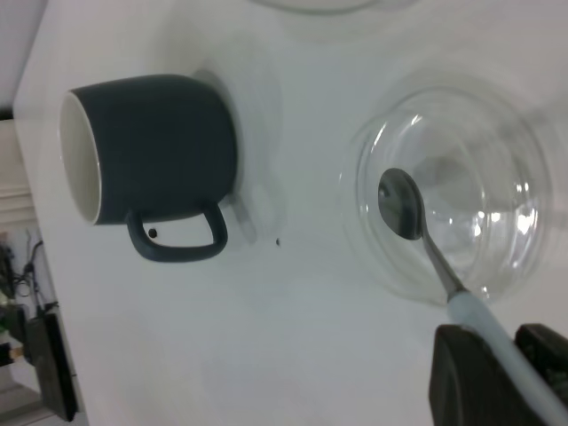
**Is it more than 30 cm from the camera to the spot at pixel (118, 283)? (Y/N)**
Y

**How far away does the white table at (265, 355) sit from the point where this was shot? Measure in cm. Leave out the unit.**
36.5

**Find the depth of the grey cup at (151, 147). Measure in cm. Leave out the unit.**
30.6

